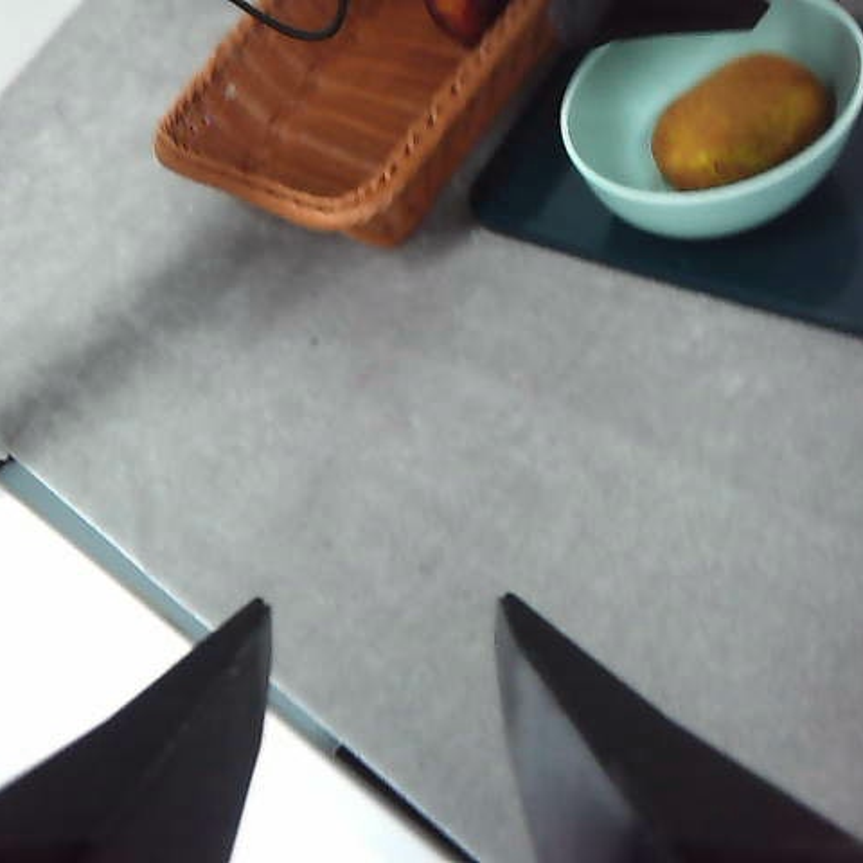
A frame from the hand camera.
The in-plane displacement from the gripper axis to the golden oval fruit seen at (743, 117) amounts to 15.1 cm to the right and 7.0 cm up.
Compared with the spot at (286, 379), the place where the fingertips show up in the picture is lower.
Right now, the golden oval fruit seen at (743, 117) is 30.7 cm from the gripper tips.
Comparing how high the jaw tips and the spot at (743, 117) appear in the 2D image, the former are lower.
